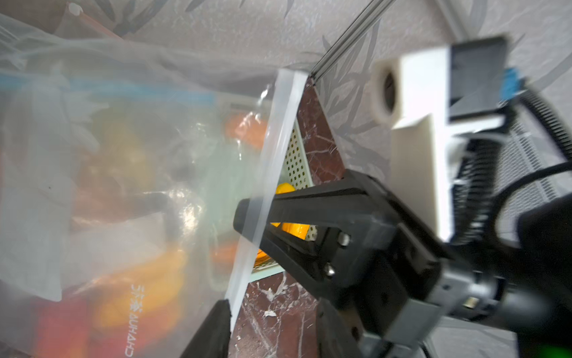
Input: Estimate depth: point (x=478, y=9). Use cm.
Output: Point (x=478, y=9) sits about 51.7 cm away.
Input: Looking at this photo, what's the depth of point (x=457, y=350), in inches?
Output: 25.6 in from the camera.
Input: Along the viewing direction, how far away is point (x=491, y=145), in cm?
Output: Maybe 11.6 cm.
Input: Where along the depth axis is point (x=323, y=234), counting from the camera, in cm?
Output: I'd estimate 15.1 cm.
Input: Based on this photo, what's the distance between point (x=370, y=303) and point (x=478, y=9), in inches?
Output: About 26.4 in.
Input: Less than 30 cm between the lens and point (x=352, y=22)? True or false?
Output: false
